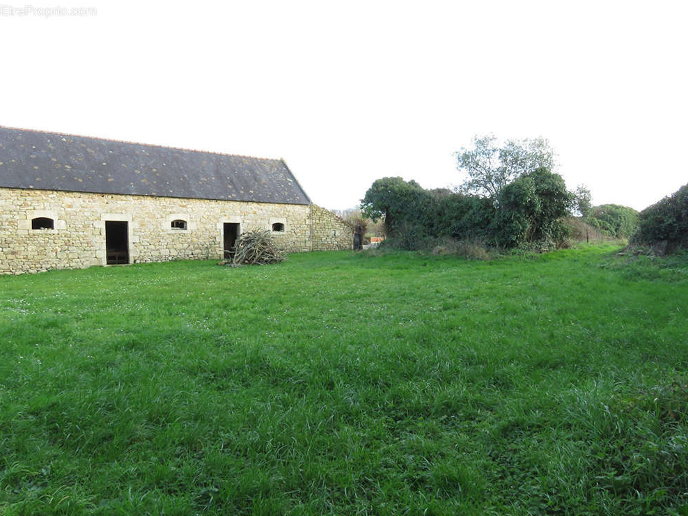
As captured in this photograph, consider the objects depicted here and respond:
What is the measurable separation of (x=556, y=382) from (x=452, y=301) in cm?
350

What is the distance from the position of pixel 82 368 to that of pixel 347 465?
3.24 m

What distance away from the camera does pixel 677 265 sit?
34.8ft

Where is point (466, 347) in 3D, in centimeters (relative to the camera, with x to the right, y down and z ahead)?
(153, 111, 469)

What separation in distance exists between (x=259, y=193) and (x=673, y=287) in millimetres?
18389

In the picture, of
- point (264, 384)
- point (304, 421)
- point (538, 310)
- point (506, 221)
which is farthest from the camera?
point (506, 221)

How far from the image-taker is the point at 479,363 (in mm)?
4258

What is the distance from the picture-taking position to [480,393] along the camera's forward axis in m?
3.60

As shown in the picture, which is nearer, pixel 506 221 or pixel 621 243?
pixel 506 221

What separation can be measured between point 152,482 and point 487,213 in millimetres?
15295

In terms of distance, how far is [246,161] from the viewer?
23249 mm

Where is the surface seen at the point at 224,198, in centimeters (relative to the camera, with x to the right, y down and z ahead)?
(-627, -309, 2001)

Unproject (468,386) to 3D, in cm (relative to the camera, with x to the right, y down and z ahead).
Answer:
(124, 128, 376)

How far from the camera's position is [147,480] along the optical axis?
2.46 m

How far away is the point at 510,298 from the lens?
738 cm

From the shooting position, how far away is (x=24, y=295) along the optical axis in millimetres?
9137

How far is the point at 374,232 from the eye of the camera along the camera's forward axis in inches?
1051

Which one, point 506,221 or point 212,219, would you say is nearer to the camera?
point 506,221

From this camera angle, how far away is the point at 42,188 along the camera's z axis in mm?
15543

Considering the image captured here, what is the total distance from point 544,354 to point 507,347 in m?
0.42

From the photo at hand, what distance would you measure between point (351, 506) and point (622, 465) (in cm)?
174

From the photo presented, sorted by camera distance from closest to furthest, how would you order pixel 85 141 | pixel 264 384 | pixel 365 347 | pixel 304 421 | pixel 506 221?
pixel 304 421, pixel 264 384, pixel 365 347, pixel 506 221, pixel 85 141

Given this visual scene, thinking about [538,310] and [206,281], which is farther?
[206,281]
